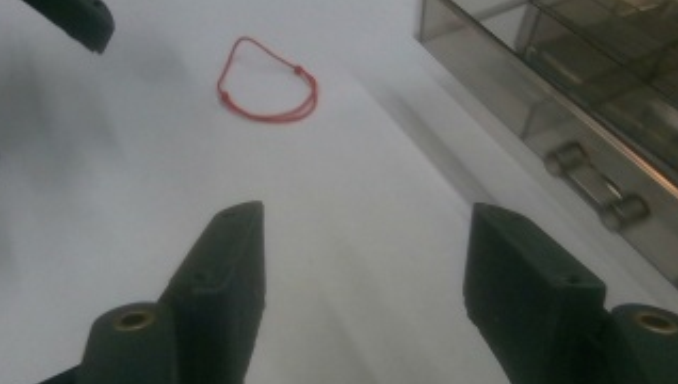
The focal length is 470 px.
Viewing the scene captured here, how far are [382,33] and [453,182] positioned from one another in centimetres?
11.7

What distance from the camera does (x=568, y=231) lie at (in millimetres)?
195

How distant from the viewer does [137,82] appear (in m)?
0.243

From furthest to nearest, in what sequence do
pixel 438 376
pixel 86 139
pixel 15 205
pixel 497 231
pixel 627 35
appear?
1. pixel 627 35
2. pixel 86 139
3. pixel 15 205
4. pixel 438 376
5. pixel 497 231

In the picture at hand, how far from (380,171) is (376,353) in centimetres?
8.3

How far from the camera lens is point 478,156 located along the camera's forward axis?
220mm

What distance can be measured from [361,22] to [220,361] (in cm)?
25.7

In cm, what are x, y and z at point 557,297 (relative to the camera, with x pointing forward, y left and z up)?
(6.8, -3.2, -1.5)

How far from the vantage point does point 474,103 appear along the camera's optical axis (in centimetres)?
24.3

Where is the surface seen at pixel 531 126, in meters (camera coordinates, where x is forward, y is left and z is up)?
(0.175, -0.072, 0.024)

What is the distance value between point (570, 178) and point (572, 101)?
0.025 m

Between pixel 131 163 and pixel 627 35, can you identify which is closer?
pixel 131 163

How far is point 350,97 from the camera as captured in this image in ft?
0.796

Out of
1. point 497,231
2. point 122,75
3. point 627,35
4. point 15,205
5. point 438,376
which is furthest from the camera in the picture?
point 627,35

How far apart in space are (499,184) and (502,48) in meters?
0.062

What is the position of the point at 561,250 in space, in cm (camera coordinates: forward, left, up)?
(7.7, -3.7, -1.0)

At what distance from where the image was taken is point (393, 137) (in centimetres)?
22.5

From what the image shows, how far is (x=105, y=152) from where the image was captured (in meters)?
0.212

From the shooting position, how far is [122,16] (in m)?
0.281

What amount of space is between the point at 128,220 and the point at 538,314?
0.166 m

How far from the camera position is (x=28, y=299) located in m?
0.165

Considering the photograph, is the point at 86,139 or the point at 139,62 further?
the point at 139,62

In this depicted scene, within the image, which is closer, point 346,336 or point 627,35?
point 346,336
